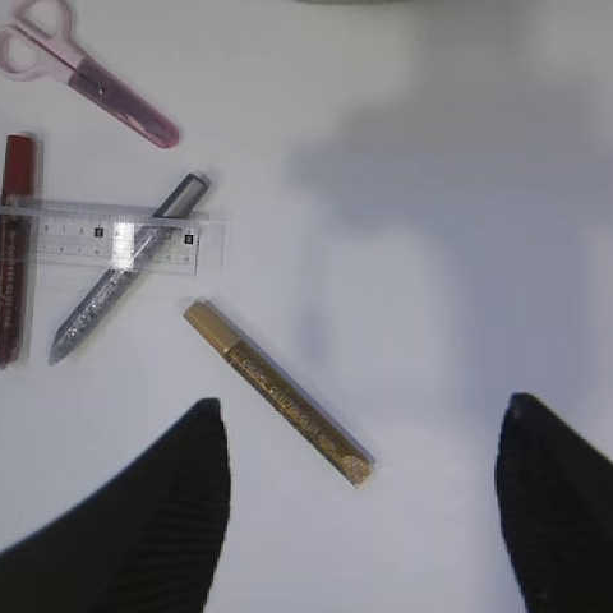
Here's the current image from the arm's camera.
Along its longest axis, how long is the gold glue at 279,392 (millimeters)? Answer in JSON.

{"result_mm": 132}

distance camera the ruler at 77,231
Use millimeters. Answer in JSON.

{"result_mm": 341}

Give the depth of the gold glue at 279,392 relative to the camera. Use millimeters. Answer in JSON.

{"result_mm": 330}

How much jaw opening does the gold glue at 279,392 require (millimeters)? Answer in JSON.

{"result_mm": 19}

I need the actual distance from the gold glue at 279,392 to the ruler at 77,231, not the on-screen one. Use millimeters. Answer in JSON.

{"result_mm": 140}

